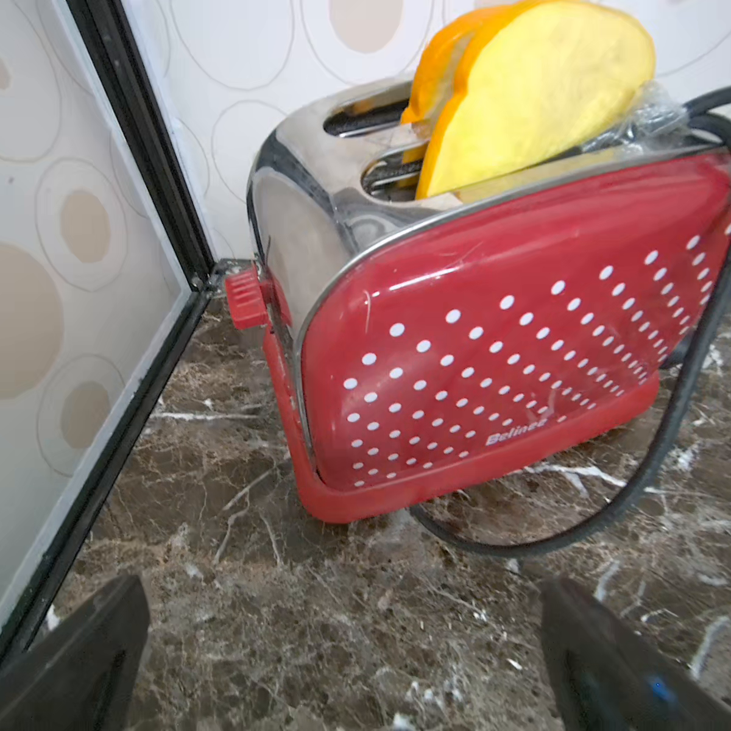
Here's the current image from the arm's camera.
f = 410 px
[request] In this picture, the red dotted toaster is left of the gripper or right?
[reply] right
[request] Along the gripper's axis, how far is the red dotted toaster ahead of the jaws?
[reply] 97 millimeters
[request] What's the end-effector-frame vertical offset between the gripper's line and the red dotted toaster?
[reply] up: 26 millimeters
